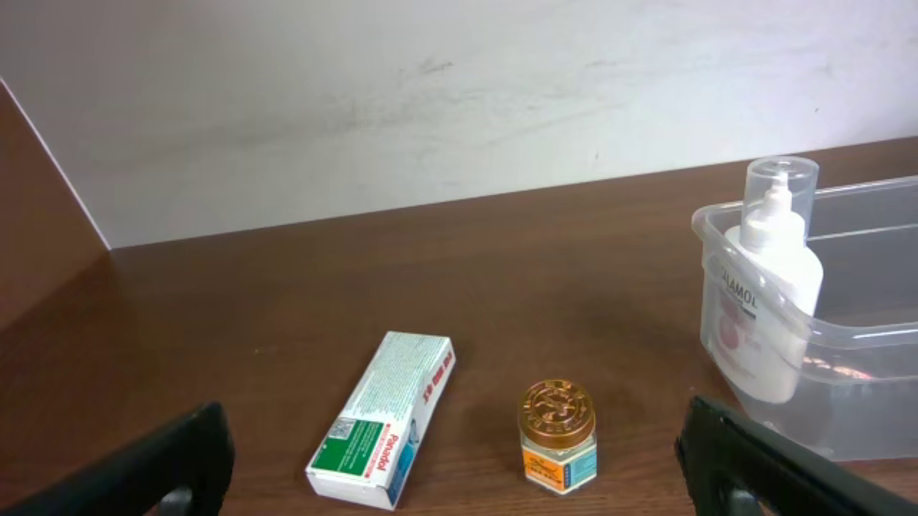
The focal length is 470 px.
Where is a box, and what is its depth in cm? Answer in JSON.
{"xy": [359, 467], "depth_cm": 25.2}
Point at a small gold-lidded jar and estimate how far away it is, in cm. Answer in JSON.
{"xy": [555, 406], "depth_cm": 24.2}
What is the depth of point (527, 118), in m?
0.576
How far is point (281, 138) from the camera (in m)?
0.592
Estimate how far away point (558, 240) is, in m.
0.492
